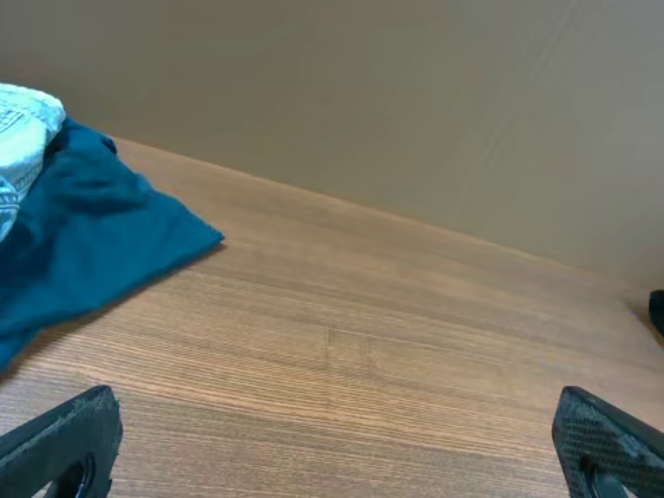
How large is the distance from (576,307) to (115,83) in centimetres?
64.6

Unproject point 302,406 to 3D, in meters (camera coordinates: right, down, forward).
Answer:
(-0.020, 0.108, 0.310)

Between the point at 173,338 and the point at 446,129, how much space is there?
427 millimetres

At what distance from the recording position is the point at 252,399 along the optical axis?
0.30m

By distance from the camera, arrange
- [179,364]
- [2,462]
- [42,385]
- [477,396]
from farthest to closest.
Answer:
1. [477,396]
2. [179,364]
3. [42,385]
4. [2,462]

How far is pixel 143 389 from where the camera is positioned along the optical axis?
282 millimetres

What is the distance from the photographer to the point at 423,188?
625 mm

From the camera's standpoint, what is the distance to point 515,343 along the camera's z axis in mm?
461

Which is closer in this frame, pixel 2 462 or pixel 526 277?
pixel 2 462

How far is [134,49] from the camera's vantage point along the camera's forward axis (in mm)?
523

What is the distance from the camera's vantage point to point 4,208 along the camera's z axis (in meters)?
0.30

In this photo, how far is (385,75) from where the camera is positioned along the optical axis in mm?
543

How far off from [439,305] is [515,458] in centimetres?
18.0

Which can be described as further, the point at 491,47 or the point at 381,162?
the point at 381,162

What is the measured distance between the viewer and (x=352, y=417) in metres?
0.32

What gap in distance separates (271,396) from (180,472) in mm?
78

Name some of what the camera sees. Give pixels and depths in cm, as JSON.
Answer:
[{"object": "navy garment", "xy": [78, 249], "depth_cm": 35.0}]

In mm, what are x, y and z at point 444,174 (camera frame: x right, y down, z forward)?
(155, -102, 614)
